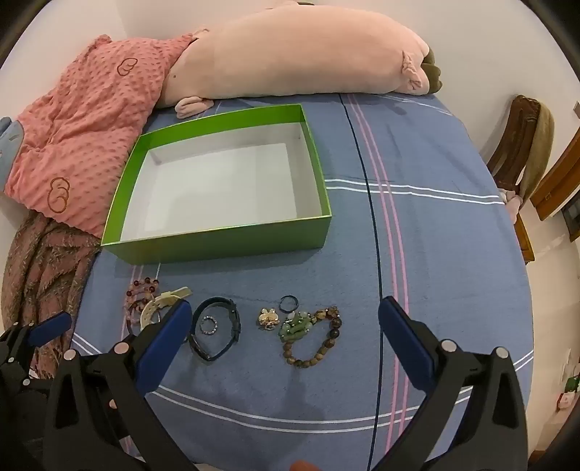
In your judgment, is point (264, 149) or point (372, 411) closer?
point (372, 411)

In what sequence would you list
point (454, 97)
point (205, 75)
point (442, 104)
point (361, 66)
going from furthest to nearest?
point (454, 97) → point (442, 104) → point (205, 75) → point (361, 66)

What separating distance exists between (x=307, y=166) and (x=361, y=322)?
0.233 metres

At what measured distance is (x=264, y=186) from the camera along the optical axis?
31.5cm

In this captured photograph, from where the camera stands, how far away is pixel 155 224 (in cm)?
29.5

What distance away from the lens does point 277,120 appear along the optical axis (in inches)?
12.41

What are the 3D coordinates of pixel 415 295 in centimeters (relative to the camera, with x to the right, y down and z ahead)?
(16.0, 7.3, 23.8)

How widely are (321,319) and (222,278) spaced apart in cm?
12.6

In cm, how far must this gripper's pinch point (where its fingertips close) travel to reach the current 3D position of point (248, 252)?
13.9

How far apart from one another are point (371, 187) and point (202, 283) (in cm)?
27.0

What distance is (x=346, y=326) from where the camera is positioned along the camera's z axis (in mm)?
229

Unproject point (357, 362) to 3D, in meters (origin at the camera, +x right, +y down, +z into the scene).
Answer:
(0.078, 0.139, 0.210)

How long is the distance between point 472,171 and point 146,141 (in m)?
0.622

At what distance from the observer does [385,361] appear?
0.207m

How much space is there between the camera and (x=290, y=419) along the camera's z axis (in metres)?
0.183

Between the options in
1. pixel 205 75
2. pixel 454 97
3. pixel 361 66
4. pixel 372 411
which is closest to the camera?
pixel 372 411

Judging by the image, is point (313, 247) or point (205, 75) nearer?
point (313, 247)

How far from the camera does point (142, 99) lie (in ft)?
1.111

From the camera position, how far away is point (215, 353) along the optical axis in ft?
0.720

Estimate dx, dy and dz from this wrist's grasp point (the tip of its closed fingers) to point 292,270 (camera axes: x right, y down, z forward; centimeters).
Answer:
(0.6, 0.4, 13.2)

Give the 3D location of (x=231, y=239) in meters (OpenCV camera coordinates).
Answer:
(-0.058, 0.003, 0.227)

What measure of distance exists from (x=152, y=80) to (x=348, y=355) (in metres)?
0.622

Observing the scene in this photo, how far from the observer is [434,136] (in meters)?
0.368

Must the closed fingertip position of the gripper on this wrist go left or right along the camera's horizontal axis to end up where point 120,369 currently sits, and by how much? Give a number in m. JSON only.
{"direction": "left", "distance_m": 0.059}

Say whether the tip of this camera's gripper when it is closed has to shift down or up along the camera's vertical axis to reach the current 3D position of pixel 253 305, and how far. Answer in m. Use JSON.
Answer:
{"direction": "down", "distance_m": 0.042}

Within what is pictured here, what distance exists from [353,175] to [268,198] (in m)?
0.134
